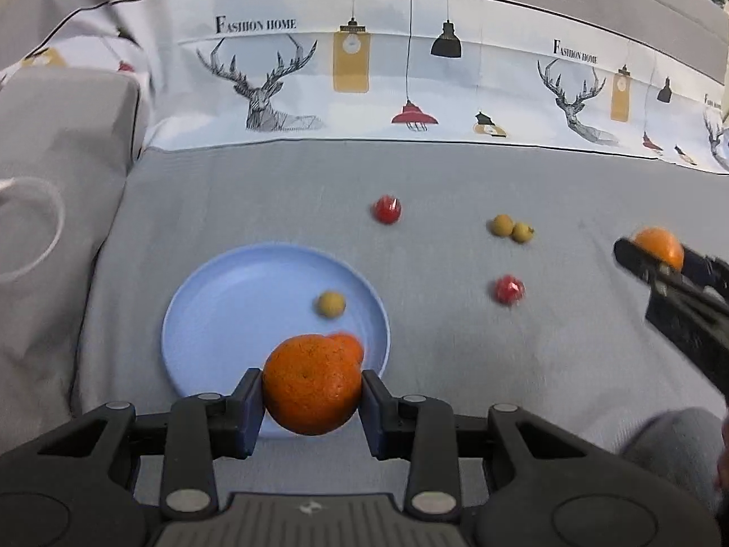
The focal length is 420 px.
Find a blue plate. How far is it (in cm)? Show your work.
Position in the image: (248, 299)
Opposite edges: (162, 329), (381, 301)
Apparent span = √((381 − 162)² + (329 − 301)²) = 221 px
Actual span ≈ 19.9 cm
Distance = focal length × actual span / apparent span = 420 × 19.9 / 221 = 37.8 cm
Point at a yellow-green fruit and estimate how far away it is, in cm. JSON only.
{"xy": [329, 304], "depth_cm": 38.5}
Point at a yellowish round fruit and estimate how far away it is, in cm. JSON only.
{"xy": [523, 233], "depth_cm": 47.1}
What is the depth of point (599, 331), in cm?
39.3
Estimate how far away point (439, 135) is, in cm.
62.6
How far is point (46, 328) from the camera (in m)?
0.269
